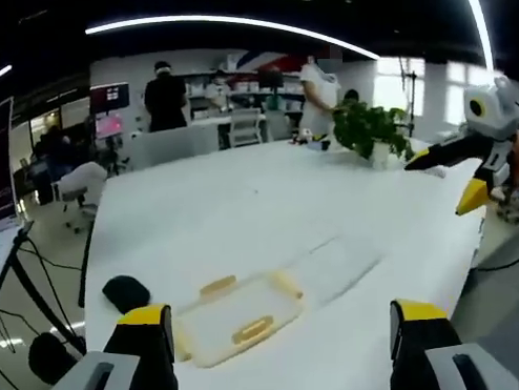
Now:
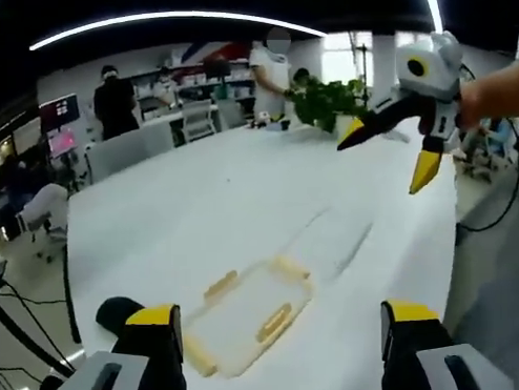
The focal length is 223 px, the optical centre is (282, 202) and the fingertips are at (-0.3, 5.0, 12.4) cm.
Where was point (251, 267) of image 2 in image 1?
[253, 276]
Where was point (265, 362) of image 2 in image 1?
[239, 361]
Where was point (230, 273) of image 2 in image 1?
[229, 277]
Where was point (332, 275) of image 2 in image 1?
[326, 299]
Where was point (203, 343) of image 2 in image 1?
[186, 331]
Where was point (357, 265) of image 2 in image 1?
[353, 295]
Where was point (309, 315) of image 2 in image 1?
[291, 332]
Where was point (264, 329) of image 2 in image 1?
[241, 333]
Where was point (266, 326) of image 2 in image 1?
[243, 331]
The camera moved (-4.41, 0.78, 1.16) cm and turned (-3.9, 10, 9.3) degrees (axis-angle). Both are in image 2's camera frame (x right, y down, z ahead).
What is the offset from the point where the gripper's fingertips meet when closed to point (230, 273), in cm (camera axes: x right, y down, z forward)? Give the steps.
In image 1: (229, 277)
Lens distortion: small
With the camera's turn undone = (229, 277) rotated by (3.9, -10, -9.3) degrees = (200, 275)
Parallax in x = 200 − 230 = -30 px
Pixels from centre = 200 − 282 = -82 px
Depth = (focal length × move right − pixels from centre × move ahead) / parallax = (223 × (-4.41) − (-82) × 1.16) / (-30) = (-983.43 − (-95.12)) / (-30) = -888.31 / (-30) = 29.6 cm
Right of the camera ≈ -7.2 cm
Down from the camera ≈ 10.0 cm
Offset = (right, down, depth) − fingertips = (-7.2, 10.0, 29.6) − (-0.3, 5.0, 12.4) = (-6.9, 5.0, 17.2) cm
Between the fingers? no
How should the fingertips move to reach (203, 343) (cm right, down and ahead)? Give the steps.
In image 1: (186, 331)
Lens distortion: noticeable, but triangulation still works here
With the camera's turn undone = (186, 331) rotated by (3.9, -10, -9.3) degrees = (164, 339)
Parallax in x = 164 − 203 = -39 px
Pixels from centre = 164 − 282 = -118 px
Depth = (focal length × move right − pixels from centre × move ahead) / parallax = (223 × (-4.41) − (-118) × 1.16) / (-39) = (-983.43 − (-136.88)) / (-39) = -846.55 / (-39) = 21.7 cm
Right of the camera ≈ -9.5 cm
Down from the camera ≈ 16.9 cm
Offset = (right, down, depth) − fingertips = (-9.5, 16.9, 21.7) − (-0.3, 5.0, 12.4) = (-9.2, 11.9, 9.3) cm
Between the fingers? no
